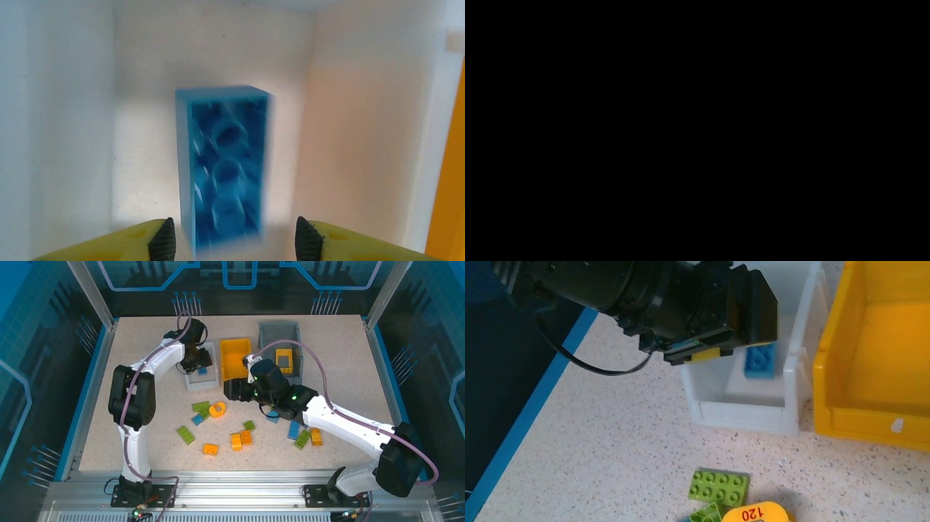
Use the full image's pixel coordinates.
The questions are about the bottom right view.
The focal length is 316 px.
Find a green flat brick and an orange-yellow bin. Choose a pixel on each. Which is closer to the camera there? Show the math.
Green flat brick: at (719, 486), depth ≈ 32.7 cm
Orange-yellow bin: at (892, 422), depth ≈ 24.3 cm
Comparison: 24.3 < 32.7
Answer: orange-yellow bin
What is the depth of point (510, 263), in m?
0.162
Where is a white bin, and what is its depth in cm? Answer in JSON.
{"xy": [739, 408], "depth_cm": 31.0}
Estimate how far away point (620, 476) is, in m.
0.407
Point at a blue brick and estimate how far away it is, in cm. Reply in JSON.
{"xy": [760, 361], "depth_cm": 35.4}
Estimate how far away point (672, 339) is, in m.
0.239
